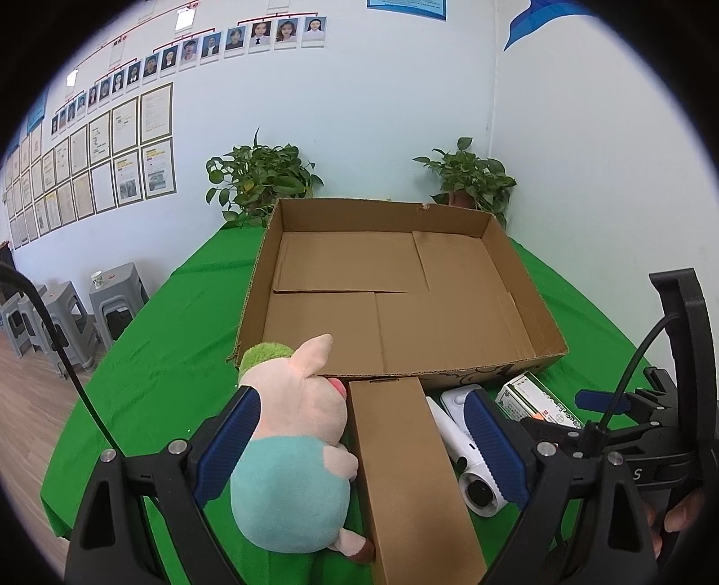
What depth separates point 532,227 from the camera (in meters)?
0.854

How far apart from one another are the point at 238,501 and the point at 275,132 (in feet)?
4.300

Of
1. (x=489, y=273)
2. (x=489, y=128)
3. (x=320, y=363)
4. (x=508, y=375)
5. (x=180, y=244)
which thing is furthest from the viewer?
(x=180, y=244)

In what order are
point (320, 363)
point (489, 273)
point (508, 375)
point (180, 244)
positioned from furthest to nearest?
point (180, 244)
point (489, 273)
point (508, 375)
point (320, 363)

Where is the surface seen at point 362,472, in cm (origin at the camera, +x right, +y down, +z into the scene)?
(0.1, 13.8, 20.3)

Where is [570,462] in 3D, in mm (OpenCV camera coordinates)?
(62, 46, 54)

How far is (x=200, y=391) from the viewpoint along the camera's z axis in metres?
0.318

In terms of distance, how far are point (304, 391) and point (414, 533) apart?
0.142 metres

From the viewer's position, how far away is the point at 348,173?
115.5 centimetres

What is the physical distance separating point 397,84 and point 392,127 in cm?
21.6

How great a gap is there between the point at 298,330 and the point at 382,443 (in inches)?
8.33

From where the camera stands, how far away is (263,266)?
389 mm

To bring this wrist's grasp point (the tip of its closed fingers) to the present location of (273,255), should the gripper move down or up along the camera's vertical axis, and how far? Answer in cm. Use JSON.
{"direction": "up", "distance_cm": 12.3}

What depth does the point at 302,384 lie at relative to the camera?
8.18 inches

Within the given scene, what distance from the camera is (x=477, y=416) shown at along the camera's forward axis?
0.312 feet

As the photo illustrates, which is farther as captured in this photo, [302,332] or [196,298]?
[196,298]

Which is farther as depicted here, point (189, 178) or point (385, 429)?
point (189, 178)

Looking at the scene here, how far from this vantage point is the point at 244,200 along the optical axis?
0.896m

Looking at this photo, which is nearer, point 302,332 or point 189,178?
point 302,332

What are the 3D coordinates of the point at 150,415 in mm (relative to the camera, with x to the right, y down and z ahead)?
(-293, 149, 278)

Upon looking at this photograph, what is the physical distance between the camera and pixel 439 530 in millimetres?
151

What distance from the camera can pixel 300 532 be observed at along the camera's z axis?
136 mm

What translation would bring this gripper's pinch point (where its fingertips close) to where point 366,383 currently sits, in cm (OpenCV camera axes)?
(0.5, 4.2, 14.6)

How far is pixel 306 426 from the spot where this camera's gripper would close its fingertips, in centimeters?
8.8

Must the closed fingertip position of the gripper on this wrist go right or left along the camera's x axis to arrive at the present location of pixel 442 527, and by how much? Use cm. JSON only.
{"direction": "right", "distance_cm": 6.1}

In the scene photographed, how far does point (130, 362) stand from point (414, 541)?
50.0 centimetres

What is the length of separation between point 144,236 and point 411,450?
1813mm
